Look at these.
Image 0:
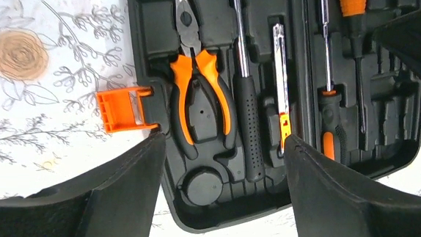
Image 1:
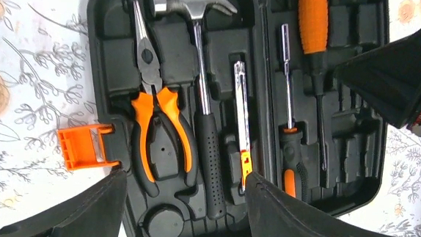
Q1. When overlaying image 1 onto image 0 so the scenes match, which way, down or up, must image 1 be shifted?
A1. up

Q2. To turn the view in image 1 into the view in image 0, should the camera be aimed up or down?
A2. down

